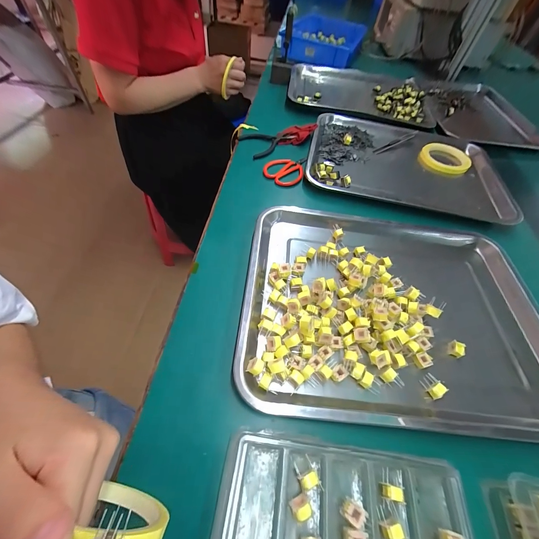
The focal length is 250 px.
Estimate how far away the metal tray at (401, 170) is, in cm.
53.8
